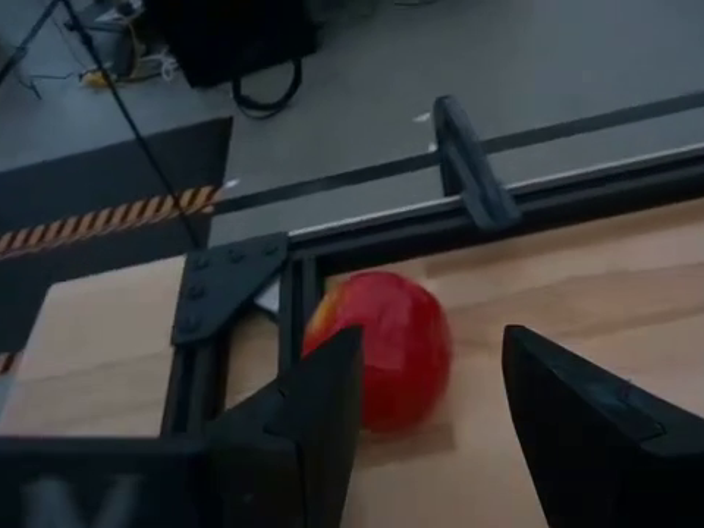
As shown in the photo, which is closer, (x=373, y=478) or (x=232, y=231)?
(x=373, y=478)

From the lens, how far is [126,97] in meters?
2.33

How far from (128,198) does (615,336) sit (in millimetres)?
1894

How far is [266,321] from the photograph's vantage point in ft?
0.85

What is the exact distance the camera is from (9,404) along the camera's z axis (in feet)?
0.93

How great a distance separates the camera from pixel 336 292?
0.20 m

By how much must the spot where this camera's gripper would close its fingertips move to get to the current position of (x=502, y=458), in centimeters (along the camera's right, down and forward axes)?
(4.2, 6.2, 8.6)

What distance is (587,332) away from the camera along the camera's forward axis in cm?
21.5

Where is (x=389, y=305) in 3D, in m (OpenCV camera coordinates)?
(0.015, 0.016, 0.187)

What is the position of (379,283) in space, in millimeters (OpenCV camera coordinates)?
(12, 8, 196)

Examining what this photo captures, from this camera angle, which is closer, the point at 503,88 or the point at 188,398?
the point at 188,398

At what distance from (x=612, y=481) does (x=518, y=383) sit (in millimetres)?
33

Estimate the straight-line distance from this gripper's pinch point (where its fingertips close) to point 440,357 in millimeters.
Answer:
84

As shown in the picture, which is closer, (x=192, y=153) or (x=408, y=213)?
(x=408, y=213)

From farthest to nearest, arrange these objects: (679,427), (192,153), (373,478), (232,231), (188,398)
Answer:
(192,153) > (232,231) > (188,398) > (373,478) > (679,427)

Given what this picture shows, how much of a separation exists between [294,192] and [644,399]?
62.79 inches

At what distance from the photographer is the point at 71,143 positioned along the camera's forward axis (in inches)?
86.57

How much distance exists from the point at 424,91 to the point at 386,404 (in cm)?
179.4

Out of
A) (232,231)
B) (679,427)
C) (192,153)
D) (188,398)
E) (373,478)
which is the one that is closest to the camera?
(679,427)

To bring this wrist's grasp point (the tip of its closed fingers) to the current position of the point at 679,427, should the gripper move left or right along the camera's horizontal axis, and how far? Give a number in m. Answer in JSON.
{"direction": "right", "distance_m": 0.021}

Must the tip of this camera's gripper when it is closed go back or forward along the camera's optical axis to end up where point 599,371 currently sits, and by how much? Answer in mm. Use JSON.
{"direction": "back", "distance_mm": 32}

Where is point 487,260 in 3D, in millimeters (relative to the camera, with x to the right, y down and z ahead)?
(75, -2, 255)

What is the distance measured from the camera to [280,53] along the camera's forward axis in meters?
2.09

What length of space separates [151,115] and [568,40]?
1784 mm

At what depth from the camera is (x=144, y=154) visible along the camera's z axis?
78.47 inches

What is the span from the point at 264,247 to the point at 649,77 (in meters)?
1.81

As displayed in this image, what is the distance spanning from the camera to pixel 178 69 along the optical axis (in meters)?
2.32
